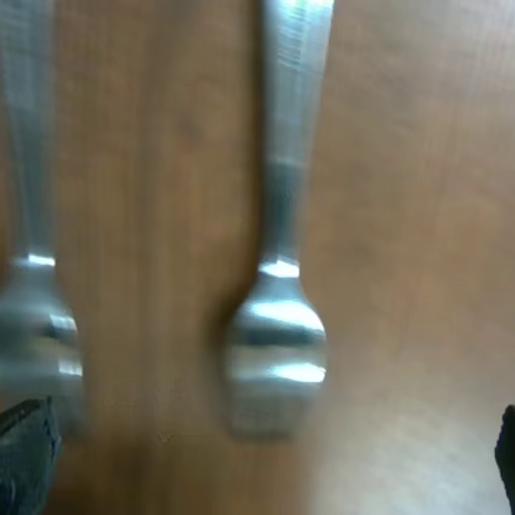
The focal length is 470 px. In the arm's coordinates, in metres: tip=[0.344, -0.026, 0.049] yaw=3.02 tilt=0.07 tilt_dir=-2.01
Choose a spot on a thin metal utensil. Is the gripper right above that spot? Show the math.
Thin metal utensil: at (275, 349)
Where the gripper would land: (270, 298)
Gap right in the picture ≈ 0.002 m
Gap up in the picture ≈ -0.019 m
Picture right, in the arm's axes = (cos(yaw), sin(yaw)) = (cos(3.02), sin(3.02)) = (-0.993, 0.121)
Picture up, in the arm's axes = (-sin(yaw), cos(yaw)) = (-0.121, -0.993)
Move = gap right · picture right + gap up · picture up = 0.002 · (-0.993, 0.121) + (-0.019) · (-0.121, -0.993) = (0.000, 0.019) m
Goal = tip + move = (0.344, -0.026) + (0.000, 0.019) = (0.344, -0.007) m
Distance to move = √(0.000² + 0.019²) = 0.019 m
Lined up (within 0.02 m)? 0.019 < 0.02, so yes
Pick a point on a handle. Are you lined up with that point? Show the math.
Handle: at (301, 66)
Where the gripper would land: (270, 298)
Gap right in the picture ≈ 0.009 m
Gap up in the picture ≈ 0.071 m
Picture right, in the arm's axes = (cos(yaw), sin(yaw)) = (cos(3.02), sin(3.02)) = (-0.993, 0.121)
Picture up, in the arm's axes = (-sin(yaw), cos(yaw)) = (-0.121, -0.993)
Move = gap right · picture right + gap up · picture up = 0.009 · (-0.993, 0.121) + 0.071 · (-0.121, -0.993) = (-0.018, -0.069) m
Goal = tip + move = (0.344, -0.026) + (-0.018, -0.069) = (0.326, -0.095) m
Distance to move = √((-0.018)² + (-0.069)²) = 0.071 m
Lined up (within 0.02 m)? 0.071 ≥ 0.02, so no
